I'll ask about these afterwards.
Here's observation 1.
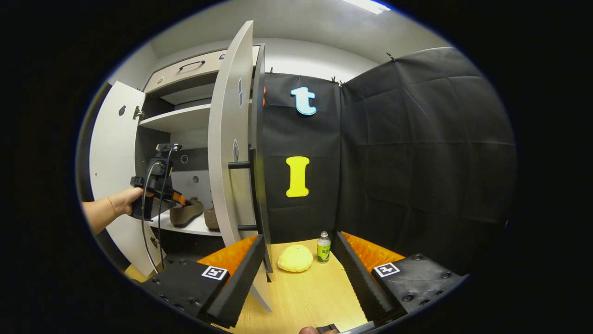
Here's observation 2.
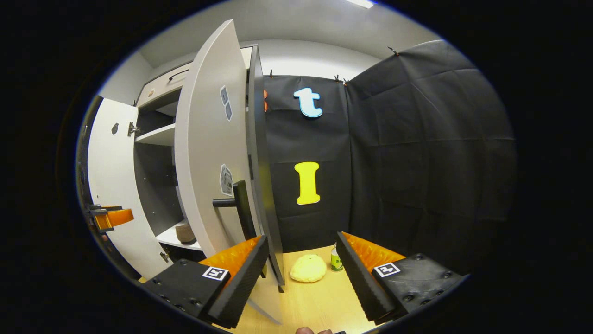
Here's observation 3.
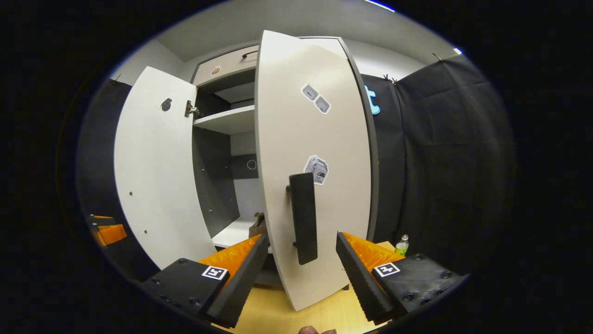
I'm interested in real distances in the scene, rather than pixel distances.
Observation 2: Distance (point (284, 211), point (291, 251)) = 42cm
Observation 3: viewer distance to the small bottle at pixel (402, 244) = 49cm
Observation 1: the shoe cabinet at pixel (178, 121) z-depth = 43cm
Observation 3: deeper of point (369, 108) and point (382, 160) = Point (382, 160)
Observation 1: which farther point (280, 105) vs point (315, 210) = Point (315, 210)
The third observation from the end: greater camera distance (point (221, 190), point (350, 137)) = Point (350, 137)
